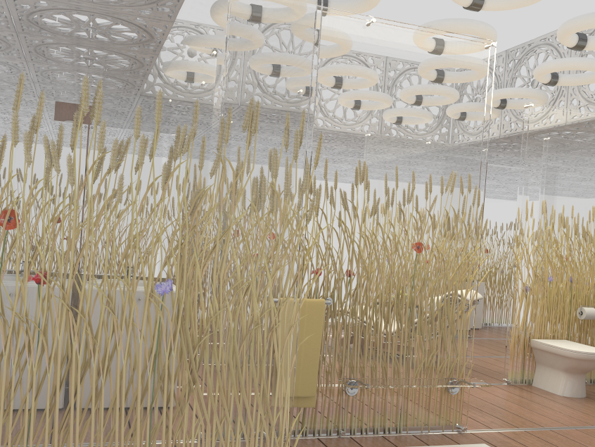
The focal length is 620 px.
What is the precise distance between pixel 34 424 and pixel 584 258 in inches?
211

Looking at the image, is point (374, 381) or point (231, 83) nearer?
point (231, 83)

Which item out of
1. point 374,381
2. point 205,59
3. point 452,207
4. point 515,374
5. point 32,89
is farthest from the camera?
point 515,374

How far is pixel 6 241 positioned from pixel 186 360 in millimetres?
746

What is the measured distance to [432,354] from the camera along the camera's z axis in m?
4.04

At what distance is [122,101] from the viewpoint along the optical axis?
2.19 metres

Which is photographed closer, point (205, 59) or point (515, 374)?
point (205, 59)

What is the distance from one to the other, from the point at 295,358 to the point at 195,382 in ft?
1.29

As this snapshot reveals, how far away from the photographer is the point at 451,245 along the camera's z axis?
13.4ft

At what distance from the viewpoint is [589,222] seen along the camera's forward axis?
6.03 m

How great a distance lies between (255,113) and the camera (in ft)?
7.70

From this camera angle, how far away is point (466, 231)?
4.12 metres

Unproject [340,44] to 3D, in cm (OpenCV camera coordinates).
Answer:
(26, -108, 381)

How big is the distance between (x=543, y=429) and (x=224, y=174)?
3.33 metres

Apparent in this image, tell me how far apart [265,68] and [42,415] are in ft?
4.83

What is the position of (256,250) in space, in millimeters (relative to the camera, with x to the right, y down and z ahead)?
(-156, 104, 2352)

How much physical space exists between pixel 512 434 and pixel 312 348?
63.1 inches

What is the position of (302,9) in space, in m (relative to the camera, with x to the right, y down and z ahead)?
(0.02, -0.82, 2.41)

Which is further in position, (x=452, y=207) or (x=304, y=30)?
(x=452, y=207)

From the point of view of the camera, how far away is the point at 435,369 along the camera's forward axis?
4048 millimetres

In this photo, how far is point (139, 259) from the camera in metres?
2.21

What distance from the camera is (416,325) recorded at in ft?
13.1

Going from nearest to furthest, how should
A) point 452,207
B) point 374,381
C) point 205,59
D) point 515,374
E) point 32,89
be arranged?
1. point 32,89
2. point 205,59
3. point 374,381
4. point 452,207
5. point 515,374
